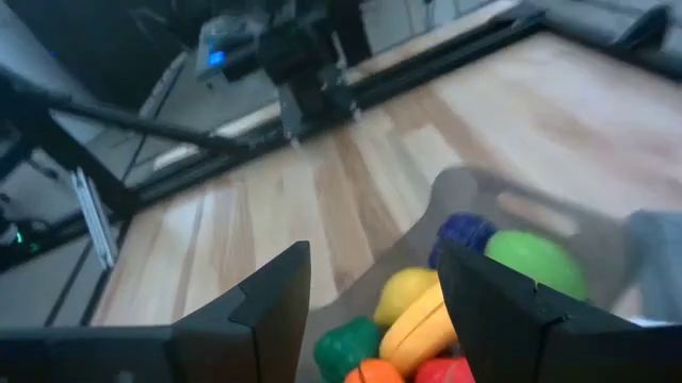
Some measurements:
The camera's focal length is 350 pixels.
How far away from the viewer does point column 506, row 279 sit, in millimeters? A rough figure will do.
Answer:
approximately 76 millimeters
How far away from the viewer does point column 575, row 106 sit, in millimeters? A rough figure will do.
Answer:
approximately 390 millimeters
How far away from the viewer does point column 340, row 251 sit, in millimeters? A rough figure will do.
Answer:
approximately 366 millimeters
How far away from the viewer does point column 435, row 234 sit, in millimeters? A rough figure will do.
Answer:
approximately 284 millimeters
